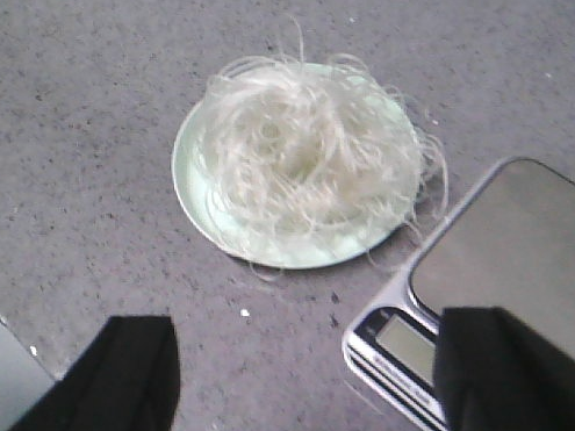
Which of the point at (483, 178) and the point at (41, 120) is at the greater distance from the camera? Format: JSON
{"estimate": "point at (41, 120)"}
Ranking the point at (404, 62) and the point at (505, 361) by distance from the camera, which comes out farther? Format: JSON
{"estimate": "point at (404, 62)"}
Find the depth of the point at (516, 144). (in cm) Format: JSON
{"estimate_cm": 45.3}
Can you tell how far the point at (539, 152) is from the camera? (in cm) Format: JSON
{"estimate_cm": 44.9}
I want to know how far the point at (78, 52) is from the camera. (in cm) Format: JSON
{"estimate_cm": 49.8}
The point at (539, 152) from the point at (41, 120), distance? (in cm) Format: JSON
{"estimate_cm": 39.8}
